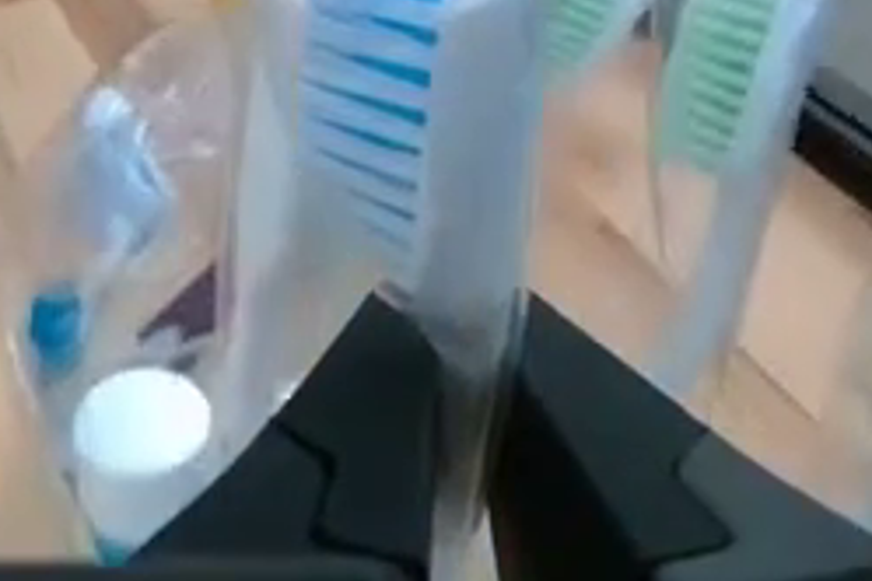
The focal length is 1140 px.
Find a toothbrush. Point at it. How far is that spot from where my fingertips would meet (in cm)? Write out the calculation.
Where the fingertips would meet: pixel (458, 329), depth ≈ 10.9 cm
Toothbrush: pixel (754, 8), depth ≈ 13.3 cm
Forward = object depth - fingertip depth = 13.3 - 10.9 = 2.4 cm
Right of the fingertips ≈ 3.7 cm
Down from the fingertips ≈ -3.3 cm
Total distance = √(forward² + right² + down²) = √(2.4² + 3.7² + (-3.3)²) = 5.5 cm
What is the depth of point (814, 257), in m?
0.387
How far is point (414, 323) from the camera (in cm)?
9.5
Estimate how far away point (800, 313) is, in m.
0.364
